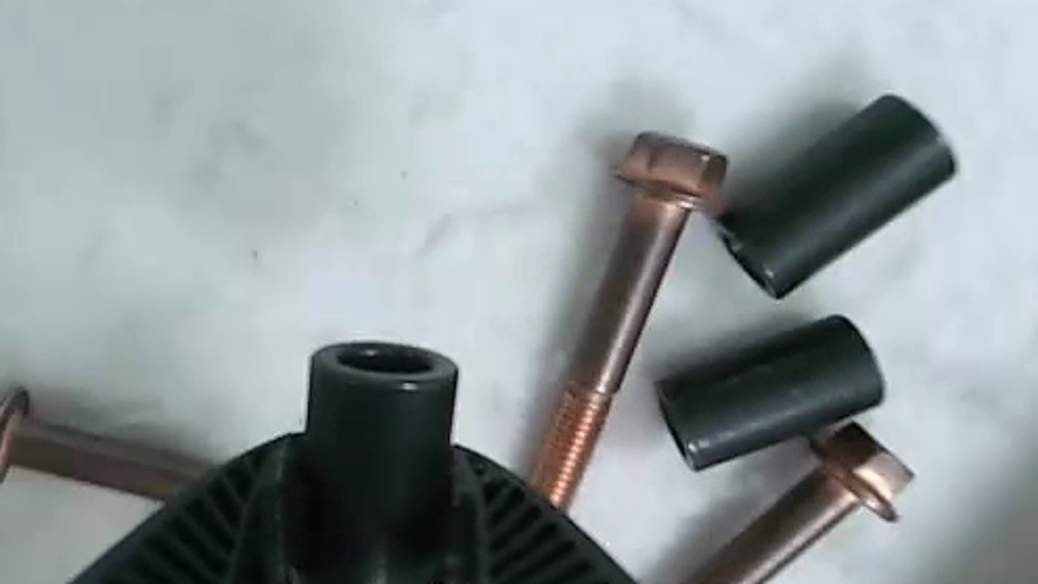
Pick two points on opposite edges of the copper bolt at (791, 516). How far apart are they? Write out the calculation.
Actual size ≈ 4.3 cm
Edge pixels: (690, 576), (894, 456)
Size in pixels = sqrt((894 - 690)^2 + (576 - 456)^2) = 237 px
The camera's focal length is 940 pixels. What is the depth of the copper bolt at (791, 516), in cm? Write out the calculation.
Distance = focal length * actual size / size in pixels = 940 * 4.3 / 237 = 17.1 cm
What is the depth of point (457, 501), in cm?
12.3
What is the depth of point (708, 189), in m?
0.16
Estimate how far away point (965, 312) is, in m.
0.18
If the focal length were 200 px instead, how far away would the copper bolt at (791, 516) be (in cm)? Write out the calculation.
Distance = focal length * actual size / size in pixels = 200 * 4.3 / 237 = 3.6 cm
